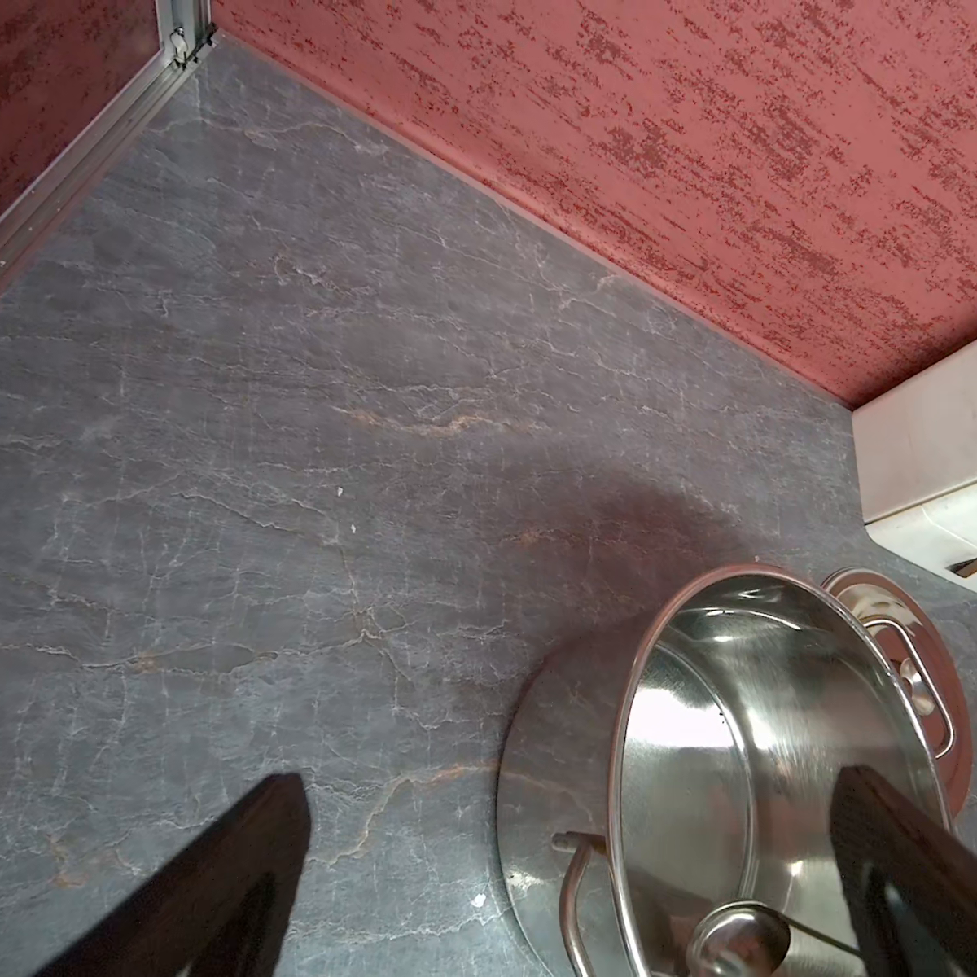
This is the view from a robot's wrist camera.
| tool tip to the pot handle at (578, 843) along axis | 10.4 centimeters. |
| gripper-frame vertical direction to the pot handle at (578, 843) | Down. |
